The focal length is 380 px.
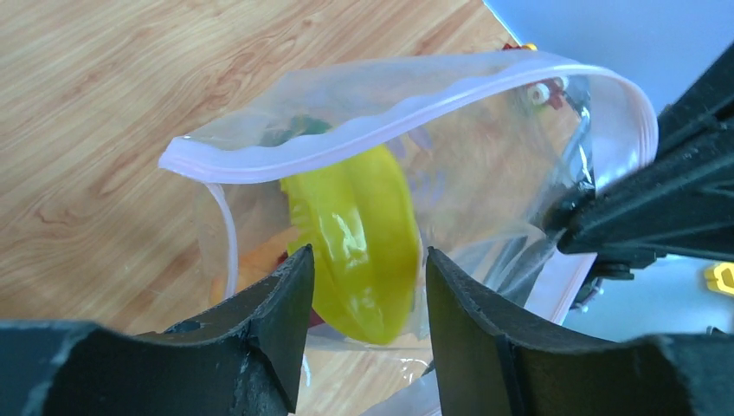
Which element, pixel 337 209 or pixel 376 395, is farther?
pixel 376 395

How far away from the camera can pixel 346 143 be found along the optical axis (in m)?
0.09

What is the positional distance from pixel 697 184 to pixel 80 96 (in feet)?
1.41

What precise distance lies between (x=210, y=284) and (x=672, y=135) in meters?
0.35

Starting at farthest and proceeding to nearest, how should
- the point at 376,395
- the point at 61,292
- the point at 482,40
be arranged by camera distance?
the point at 482,40, the point at 376,395, the point at 61,292

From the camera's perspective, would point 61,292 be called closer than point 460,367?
No

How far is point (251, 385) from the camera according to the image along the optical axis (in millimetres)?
69

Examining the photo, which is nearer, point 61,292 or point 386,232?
point 386,232

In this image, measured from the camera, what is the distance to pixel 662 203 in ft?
0.32

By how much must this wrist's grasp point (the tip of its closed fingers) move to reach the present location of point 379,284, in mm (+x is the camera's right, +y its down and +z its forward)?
(4, 10, -7)

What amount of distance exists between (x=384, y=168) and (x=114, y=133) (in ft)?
1.05

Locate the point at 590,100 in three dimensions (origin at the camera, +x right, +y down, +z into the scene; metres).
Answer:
(0.056, -0.029, 0.096)

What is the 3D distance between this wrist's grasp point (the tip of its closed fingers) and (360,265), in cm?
1.1

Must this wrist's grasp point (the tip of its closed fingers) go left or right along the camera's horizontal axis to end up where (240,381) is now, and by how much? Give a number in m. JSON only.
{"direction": "left", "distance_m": 0.021}

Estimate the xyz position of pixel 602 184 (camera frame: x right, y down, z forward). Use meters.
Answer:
(0.063, -0.007, 0.102)

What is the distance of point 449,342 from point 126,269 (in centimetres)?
32.2

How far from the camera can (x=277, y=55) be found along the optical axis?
1.361 ft

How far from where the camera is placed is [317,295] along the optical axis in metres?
0.14

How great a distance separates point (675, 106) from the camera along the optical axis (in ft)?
0.33

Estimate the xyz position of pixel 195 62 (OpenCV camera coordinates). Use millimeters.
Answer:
(-182, -151, 377)

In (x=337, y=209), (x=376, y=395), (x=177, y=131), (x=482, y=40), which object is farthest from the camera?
(x=482, y=40)

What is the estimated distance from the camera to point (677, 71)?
0.55m

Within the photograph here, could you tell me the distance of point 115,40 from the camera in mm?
352

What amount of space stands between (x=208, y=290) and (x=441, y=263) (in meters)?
0.29

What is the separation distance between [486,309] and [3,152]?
40.1 centimetres

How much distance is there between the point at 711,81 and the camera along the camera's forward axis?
98mm

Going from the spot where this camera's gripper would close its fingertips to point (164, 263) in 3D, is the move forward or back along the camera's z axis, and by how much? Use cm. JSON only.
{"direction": "forward", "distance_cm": 18.5}
